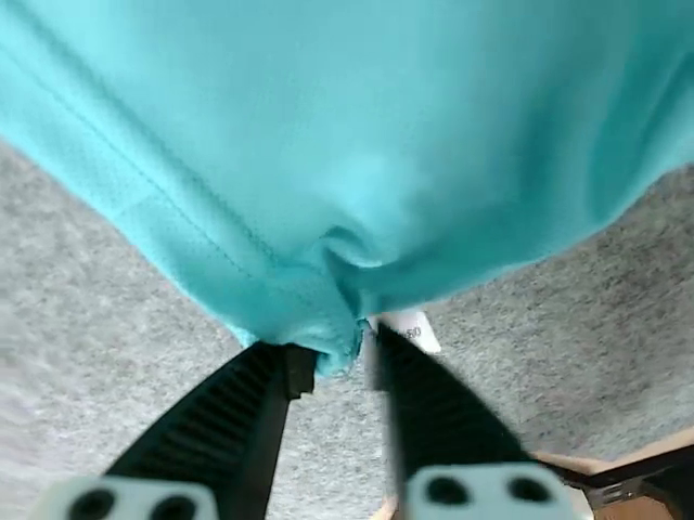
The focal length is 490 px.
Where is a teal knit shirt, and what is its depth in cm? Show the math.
Position in the image: (358, 129)
Edges: (66, 187), (647, 187)
Apparent span = 647 − 66 = 581 px
Actual span ≈ 13.4 cm
Distance from the camera = focal length × actual span ÷ apparent span = 490 × 13.4 ÷ 581 = 11.3 cm
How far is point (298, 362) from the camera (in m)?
0.121
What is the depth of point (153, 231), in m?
0.113
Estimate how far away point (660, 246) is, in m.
0.148
